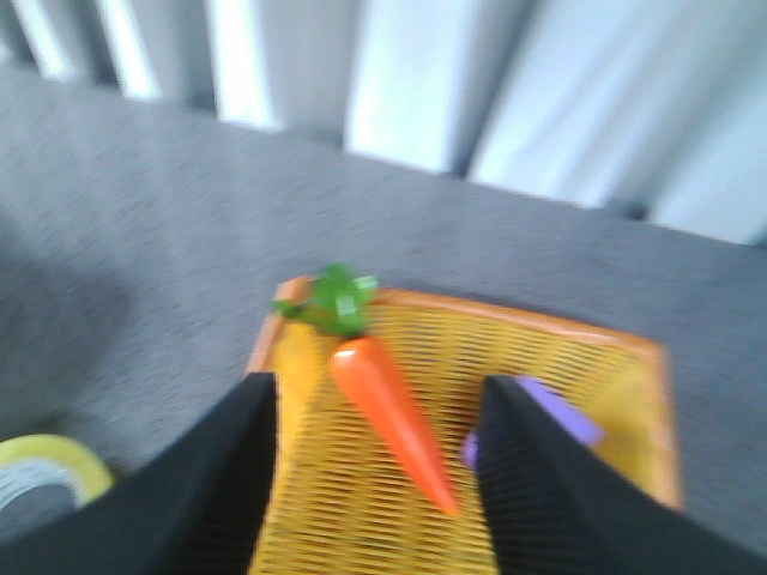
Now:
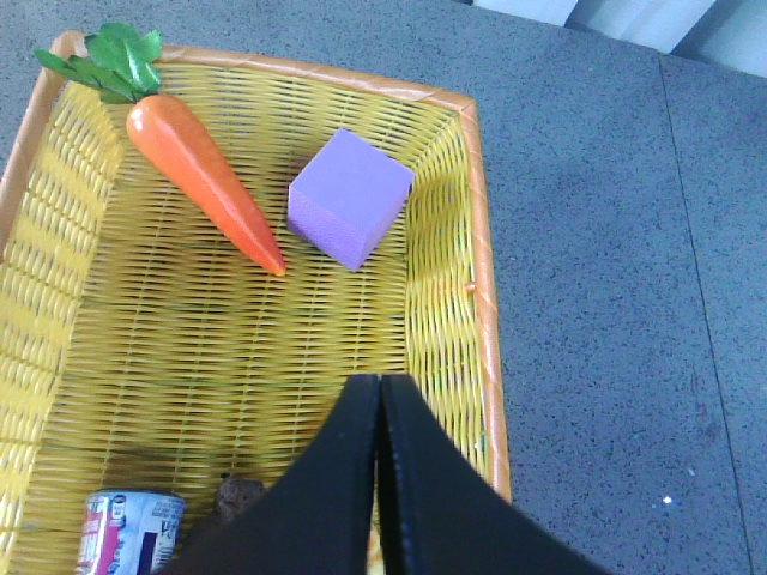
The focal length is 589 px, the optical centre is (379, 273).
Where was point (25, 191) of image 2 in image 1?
hidden
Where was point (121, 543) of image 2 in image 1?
out of view
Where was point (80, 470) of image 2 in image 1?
out of view
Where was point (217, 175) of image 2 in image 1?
[404, 413]
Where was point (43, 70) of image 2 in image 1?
[268, 311]
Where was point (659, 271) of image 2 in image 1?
out of view
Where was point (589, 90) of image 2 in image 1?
out of view
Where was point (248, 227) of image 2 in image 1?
[429, 466]
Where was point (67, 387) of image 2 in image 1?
out of view
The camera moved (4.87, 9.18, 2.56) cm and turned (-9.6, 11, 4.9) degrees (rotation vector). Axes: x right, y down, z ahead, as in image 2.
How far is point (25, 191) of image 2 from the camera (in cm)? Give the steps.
Same point in image 1: hidden, so can't triangulate
Estimated depth: about 33.0 cm
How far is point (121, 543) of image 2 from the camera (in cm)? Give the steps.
Same point in image 1: out of view, so can't triangulate
Estimated depth: about 28.3 cm
